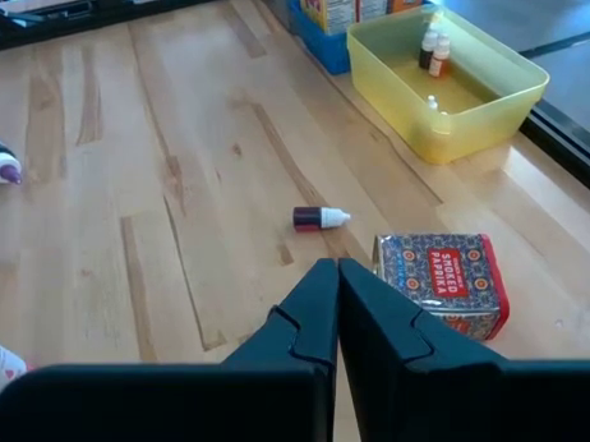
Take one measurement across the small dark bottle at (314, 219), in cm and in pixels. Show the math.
Actual span ≈ 4.8 cm
Edges: (293, 219), (349, 219)
Span in pixels = 349 - 293 = 56 px
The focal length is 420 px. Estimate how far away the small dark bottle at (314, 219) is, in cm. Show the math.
Distance from the camera = focal length * actual span / span in pixels = 420 * 4.8 / 56 = 36.0 cm
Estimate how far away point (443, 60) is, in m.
0.473
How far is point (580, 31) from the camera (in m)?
2.141
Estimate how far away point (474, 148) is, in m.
0.398
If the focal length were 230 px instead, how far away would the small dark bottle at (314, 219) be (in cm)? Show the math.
Distance from the camera = focal length * actual span / span in pixels = 230 * 4.8 / 56 = 19.7 cm
